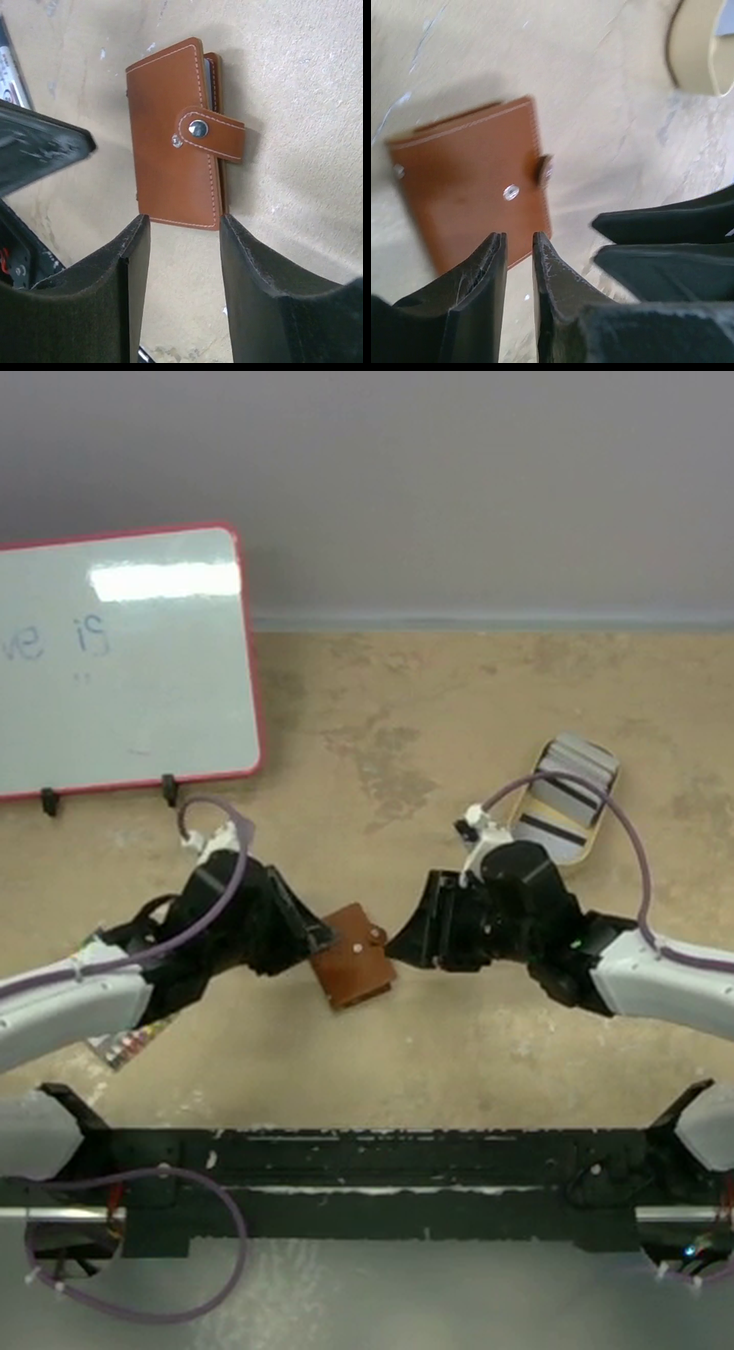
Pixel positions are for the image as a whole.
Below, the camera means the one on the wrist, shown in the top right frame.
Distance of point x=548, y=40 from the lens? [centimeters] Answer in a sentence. In camera coordinates, point x=548, y=40 has a depth of 21 centimeters.
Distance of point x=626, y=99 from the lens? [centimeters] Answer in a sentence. From the viewpoint of this photo, point x=626, y=99 is 29 centimeters away.
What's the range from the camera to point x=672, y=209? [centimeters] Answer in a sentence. The distance between the lens and point x=672, y=209 is 22 centimeters.
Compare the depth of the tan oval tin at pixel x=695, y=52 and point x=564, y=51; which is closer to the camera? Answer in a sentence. Looking at the tan oval tin at pixel x=695, y=52 and point x=564, y=51, the camera sits closer to point x=564, y=51.
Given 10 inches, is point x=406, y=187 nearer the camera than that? Yes
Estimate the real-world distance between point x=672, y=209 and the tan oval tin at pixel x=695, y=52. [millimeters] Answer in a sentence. The actual distance between point x=672, y=209 and the tan oval tin at pixel x=695, y=52 is close to 166 millimeters.
